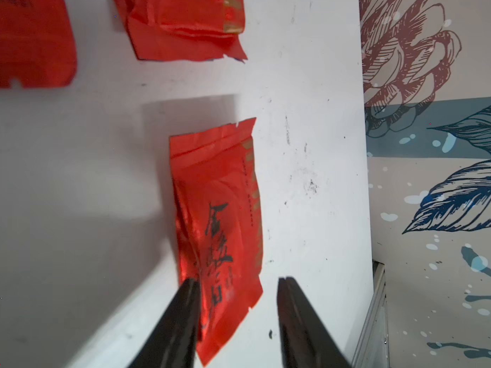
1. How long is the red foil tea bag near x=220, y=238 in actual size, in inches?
4.0 inches
